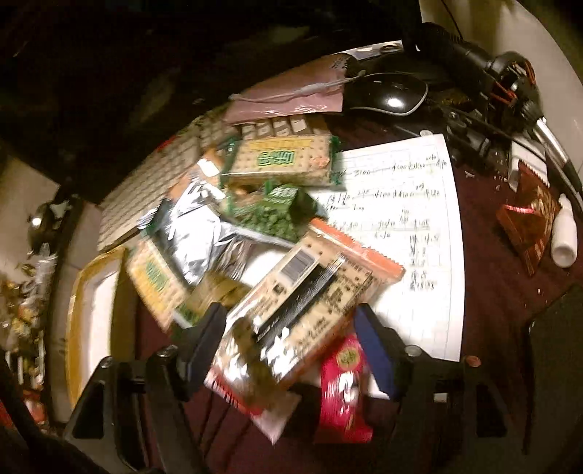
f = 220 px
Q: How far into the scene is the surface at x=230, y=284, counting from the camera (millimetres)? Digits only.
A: 147
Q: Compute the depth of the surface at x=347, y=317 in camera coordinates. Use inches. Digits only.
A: 4.6
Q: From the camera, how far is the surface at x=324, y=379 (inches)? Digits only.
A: 4.2
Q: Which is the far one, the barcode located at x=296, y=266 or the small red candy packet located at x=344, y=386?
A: barcode
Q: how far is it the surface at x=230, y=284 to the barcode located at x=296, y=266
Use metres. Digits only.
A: 0.047
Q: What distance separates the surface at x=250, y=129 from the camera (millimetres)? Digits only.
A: 206
